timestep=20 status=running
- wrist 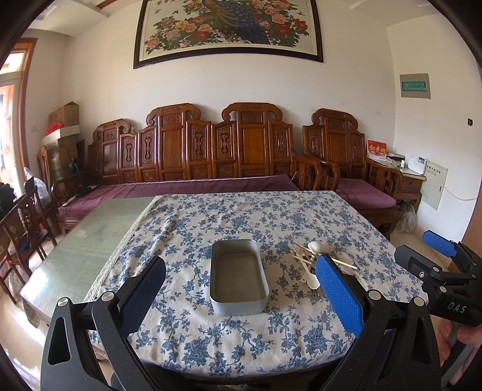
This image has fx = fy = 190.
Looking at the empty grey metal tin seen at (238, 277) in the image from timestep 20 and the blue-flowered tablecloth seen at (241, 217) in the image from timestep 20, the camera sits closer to the empty grey metal tin.
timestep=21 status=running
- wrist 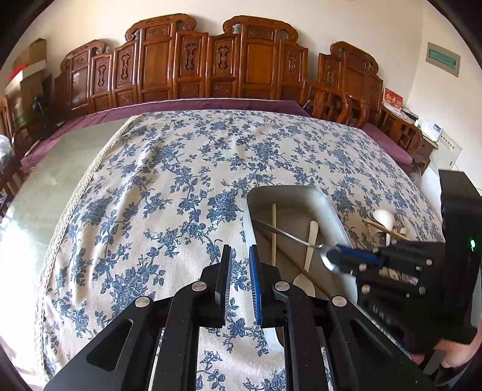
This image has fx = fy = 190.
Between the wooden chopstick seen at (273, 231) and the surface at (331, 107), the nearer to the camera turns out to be the wooden chopstick seen at (273, 231).
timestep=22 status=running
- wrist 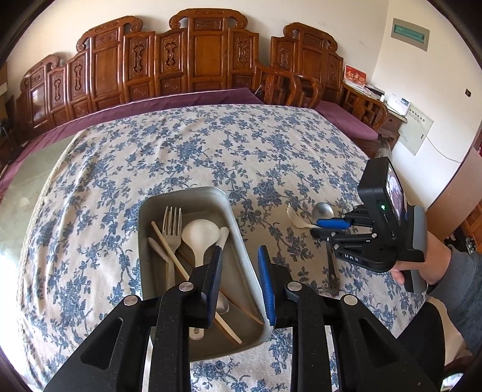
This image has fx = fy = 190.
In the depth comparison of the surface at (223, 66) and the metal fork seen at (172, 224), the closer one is the metal fork seen at (172, 224).
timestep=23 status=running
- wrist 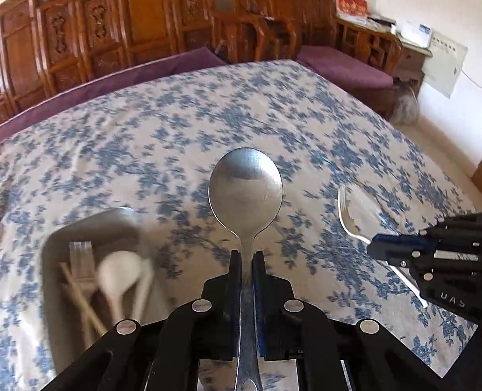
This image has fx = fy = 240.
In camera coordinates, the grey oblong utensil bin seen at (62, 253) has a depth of 0.21 meters.
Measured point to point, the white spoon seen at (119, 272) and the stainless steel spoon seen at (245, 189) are 0.16 meters apart.
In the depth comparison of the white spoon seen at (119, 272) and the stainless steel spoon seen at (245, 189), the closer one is the stainless steel spoon.
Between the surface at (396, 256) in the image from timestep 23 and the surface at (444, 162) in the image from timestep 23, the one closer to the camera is the surface at (396, 256) in the image from timestep 23.
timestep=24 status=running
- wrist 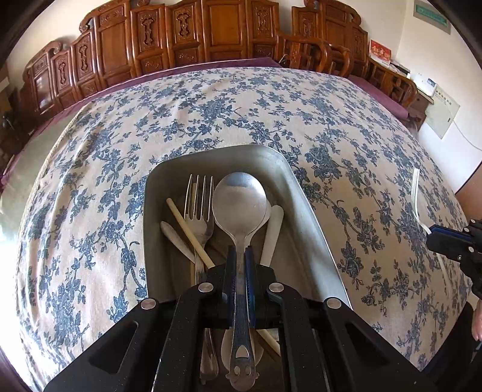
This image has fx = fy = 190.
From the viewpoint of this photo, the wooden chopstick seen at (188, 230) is 0.15 meters away.
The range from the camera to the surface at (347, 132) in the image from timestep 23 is 0.42 meters.
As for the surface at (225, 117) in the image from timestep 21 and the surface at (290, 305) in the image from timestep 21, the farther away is the surface at (225, 117) in the image from timestep 21.
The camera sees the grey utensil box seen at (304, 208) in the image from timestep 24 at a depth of 0.14 meters.
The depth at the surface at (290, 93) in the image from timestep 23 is 0.51 meters.
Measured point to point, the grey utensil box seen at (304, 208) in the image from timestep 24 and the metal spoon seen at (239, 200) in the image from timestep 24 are 0.05 meters apart.
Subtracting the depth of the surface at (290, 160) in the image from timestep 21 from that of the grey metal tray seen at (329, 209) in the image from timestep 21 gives -0.16 meters.
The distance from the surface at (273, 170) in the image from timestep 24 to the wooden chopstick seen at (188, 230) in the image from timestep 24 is 0.10 meters.
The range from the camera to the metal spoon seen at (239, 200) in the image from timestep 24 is 0.15 meters.
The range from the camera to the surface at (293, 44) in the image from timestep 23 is 0.73 meters.
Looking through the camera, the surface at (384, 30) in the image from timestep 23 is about 1.17 meters away.
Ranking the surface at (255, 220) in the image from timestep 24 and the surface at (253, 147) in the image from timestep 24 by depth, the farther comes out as the surface at (253, 147) in the image from timestep 24.
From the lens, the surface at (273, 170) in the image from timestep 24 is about 0.17 meters away.
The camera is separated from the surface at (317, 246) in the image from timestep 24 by 0.13 meters.
